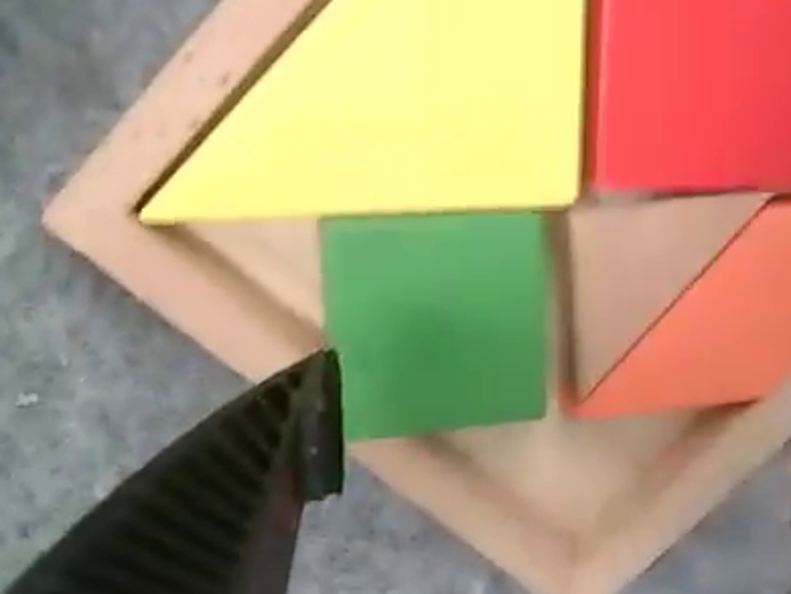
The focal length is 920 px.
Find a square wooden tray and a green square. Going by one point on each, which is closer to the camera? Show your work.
Square wooden tray: pixel (570, 503), depth ≈ 16.9 cm
Green square: pixel (435, 297), depth ≈ 14.6 cm
Depths: 14.6 < 16.9
Answer: green square
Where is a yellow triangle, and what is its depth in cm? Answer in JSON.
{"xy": [426, 94], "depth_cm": 13.9}
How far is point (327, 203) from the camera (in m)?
0.143
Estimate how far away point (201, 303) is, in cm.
14.6
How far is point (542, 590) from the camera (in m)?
0.168
